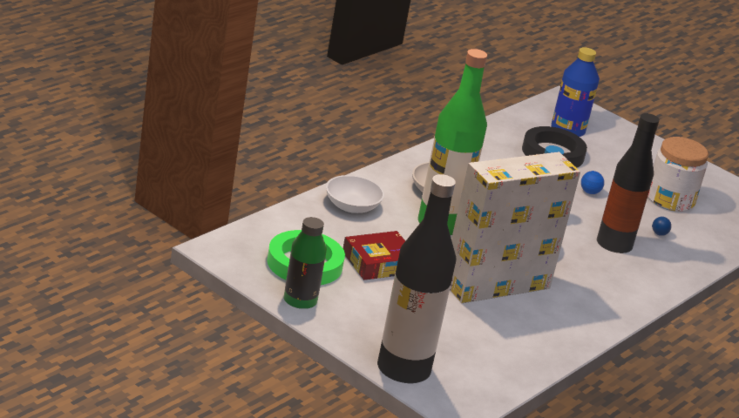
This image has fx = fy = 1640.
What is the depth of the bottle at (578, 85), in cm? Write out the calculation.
True size ~ 15.3 cm
Endpoints: (568, 129), (588, 48)
Size in the image = sqrt((588 - 568)**2 + (129 - 48)**2) = 83 px
Depth = focal length * true size / size in the image = 1640 * 15.3 / 83 = 302.3 cm
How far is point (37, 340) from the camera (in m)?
3.421
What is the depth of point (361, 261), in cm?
244.0
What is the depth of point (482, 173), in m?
2.343
